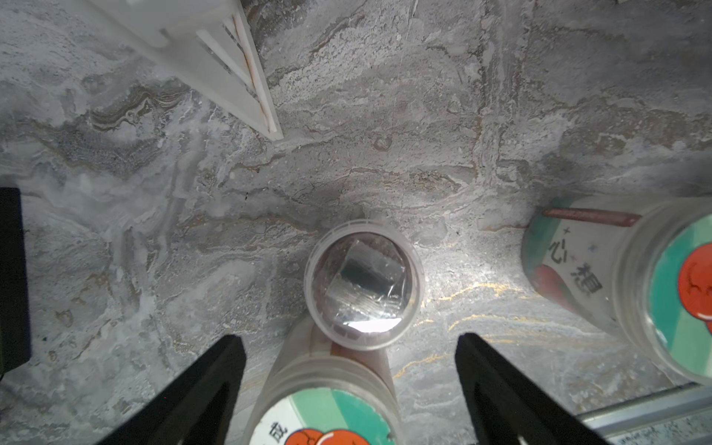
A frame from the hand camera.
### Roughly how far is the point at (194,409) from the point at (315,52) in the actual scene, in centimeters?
Approximately 21.0 centimeters

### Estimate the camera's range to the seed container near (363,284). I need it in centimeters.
Approximately 14.5 centimeters

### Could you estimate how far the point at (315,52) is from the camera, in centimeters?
Approximately 19.6 centimeters

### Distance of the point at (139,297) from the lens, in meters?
Approximately 0.209 meters

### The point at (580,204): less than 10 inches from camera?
Yes

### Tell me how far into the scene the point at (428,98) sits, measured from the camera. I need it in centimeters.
Approximately 19.6 centimeters

